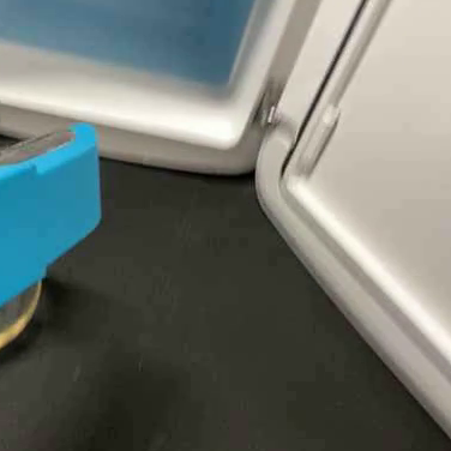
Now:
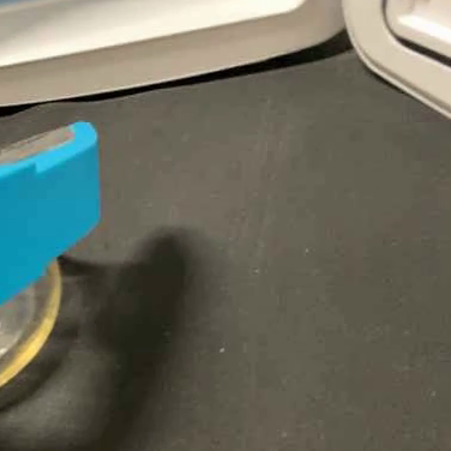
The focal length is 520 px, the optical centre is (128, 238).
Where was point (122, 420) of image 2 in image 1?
[69, 391]
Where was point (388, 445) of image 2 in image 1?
[223, 436]
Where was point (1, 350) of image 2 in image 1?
out of view
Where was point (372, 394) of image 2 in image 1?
[220, 407]
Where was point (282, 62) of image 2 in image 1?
[207, 176]
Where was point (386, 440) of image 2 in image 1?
[223, 434]
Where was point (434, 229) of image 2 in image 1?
[274, 321]
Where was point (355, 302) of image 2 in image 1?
[222, 353]
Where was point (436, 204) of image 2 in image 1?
[278, 306]
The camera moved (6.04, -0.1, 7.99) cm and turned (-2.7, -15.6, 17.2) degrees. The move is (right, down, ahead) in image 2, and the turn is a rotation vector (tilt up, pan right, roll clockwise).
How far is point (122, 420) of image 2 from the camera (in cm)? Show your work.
In image 1: (69, 391)
Lens distortion: small
With the camera's turn undone = (69, 391) rotated by (2.7, 15.6, -17.2) degrees = (254, 357)
Parallax in x = 254 − 122 = 132 px
Pixels from centre = 254 − 128 = 126 px
Depth = (focal length × move right − pixels from centre × move ahead) / parallax = (520 × 6.04 − 126 × 7.99) / 132 = (3140.8 − 1006.74) / 132 = 2134.06 / 132 = 16.2 cm
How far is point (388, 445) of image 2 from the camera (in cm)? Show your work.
In image 1: (223, 436)
Lens distortion: small
With the camera's turn undone = (223, 436) rotated by (2.7, 15.6, -17.2) degrees = (435, 366)
Parallax in y = 366 − 445 = -79 px
Pixels from centre = 366 − 238 = 128 px
Depth = (focal length × move down − pixels from centre × move ahead) / parallax = (520 × (-0.1) − 128 × 7.99) / (-79) = (-52 − 1022.72) / (-79) = -1074.72 / (-79) = 13.6 cm
